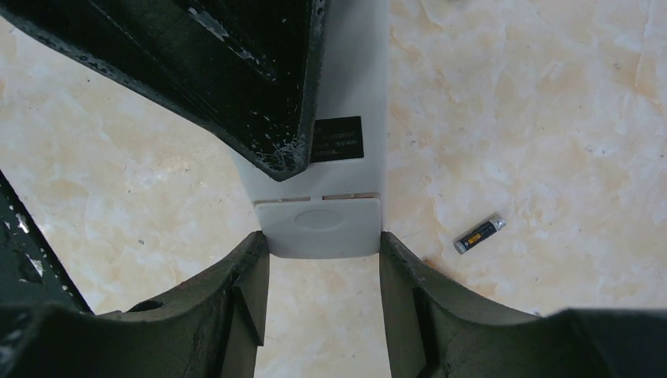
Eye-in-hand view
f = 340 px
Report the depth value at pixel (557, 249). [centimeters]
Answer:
28.2 cm
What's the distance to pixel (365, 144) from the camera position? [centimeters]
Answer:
10.9 cm
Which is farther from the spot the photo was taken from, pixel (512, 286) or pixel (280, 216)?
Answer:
pixel (512, 286)
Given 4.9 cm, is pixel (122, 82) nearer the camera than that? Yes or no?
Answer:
no
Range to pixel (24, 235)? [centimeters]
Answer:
22.9 cm
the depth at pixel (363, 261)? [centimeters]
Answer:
26.3 cm
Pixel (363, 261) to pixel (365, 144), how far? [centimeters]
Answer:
17.0 cm
